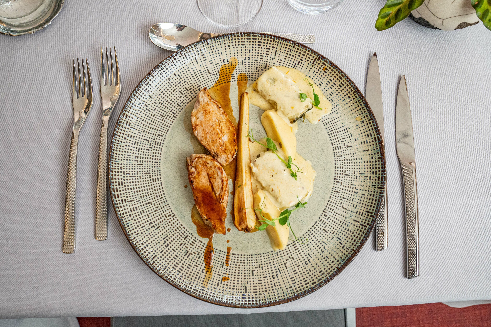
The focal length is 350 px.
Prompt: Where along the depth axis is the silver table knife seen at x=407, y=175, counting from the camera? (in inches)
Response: 15.4 inches

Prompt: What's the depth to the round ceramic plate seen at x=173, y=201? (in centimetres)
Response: 38.0 centimetres

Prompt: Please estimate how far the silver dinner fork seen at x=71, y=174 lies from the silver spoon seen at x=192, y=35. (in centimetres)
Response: 20.3 centimetres

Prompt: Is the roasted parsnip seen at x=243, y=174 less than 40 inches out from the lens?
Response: Yes

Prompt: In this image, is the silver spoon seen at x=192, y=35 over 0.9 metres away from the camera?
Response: No

